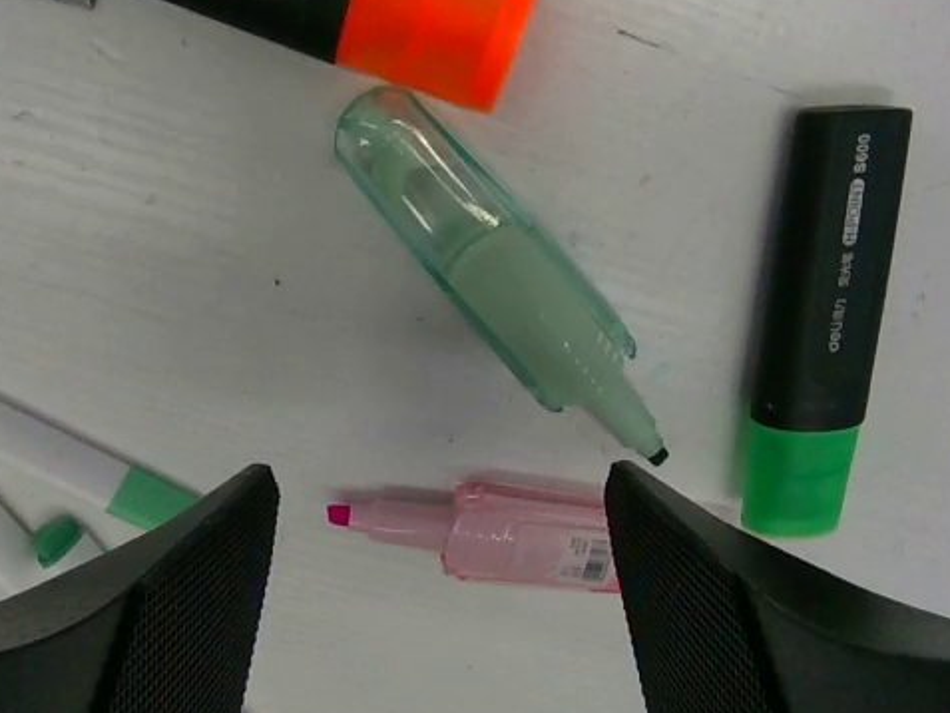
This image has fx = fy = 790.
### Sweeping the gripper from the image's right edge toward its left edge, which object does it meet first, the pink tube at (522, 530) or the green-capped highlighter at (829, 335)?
the green-capped highlighter

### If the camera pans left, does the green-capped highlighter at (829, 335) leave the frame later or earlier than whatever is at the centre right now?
earlier

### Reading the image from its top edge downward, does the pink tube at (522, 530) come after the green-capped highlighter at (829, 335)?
yes

